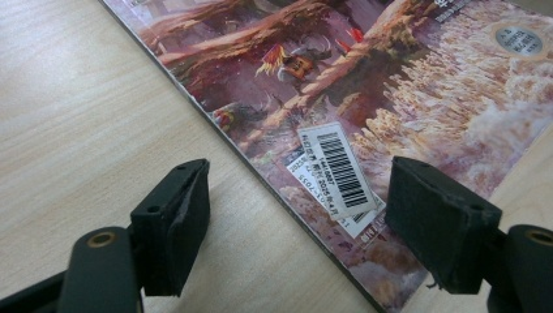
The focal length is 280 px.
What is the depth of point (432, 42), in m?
0.151
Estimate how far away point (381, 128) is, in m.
0.121
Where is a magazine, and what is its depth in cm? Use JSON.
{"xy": [334, 85], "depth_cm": 13.1}
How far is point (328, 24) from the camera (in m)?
0.151
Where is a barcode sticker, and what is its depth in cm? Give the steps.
Pixel: (348, 198)
Opposite edges: (314, 127), (355, 214)
Span in the image = sqrt((355 - 314)^2 + (214 - 127)^2) = 96 px
True span ≈ 3.9 cm
Depth = focal length * true span / span in the image = 280 * 3.9 / 96 = 11.4 cm
